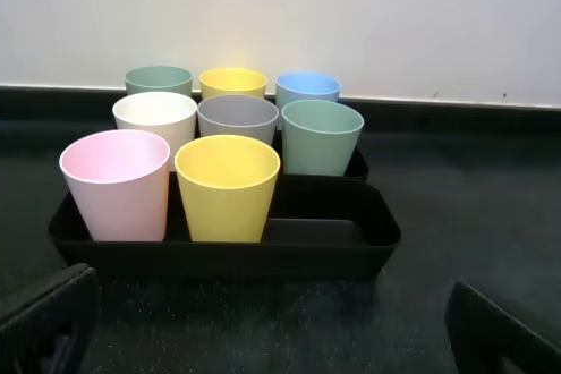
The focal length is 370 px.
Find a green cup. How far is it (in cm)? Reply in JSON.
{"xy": [308, 147], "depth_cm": 33.9}
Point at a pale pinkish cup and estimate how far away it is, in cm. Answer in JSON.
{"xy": [115, 162], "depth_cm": 29.2}
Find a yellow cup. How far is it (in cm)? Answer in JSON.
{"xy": [228, 163], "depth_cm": 29.5}
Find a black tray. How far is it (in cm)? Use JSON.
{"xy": [336, 201], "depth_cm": 34.3}
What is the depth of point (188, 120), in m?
0.337
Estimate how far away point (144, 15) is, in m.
0.441
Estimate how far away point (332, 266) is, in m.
0.280
